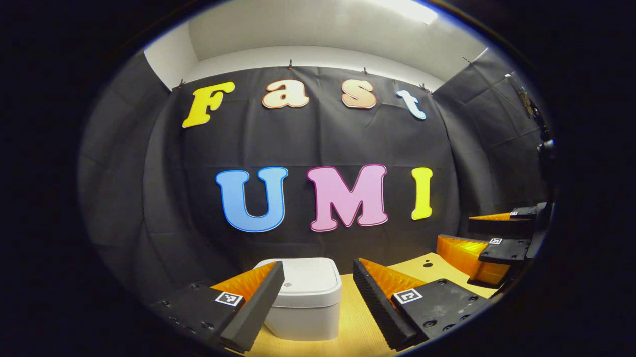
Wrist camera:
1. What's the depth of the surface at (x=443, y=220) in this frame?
73.3 cm
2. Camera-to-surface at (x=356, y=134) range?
71.1 cm
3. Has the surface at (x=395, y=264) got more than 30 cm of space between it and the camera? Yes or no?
yes
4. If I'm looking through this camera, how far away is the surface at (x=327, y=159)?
69.5 cm
